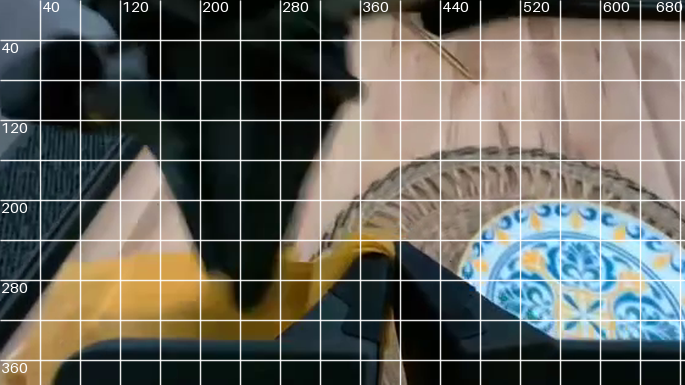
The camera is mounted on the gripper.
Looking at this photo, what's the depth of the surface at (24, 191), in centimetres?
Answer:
Approximately 67.2cm.
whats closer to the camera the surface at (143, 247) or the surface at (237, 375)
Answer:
The surface at (237, 375).
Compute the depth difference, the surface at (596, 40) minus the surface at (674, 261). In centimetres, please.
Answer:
20.6cm farther.
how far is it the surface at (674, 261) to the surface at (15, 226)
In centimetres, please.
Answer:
Roughly 85.1cm.
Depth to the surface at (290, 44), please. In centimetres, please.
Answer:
I'd estimate 10.6cm.
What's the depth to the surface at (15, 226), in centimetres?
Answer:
Maybe 63.0cm.
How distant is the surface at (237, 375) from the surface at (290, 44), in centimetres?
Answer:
Roughly 9.1cm in a straight line.
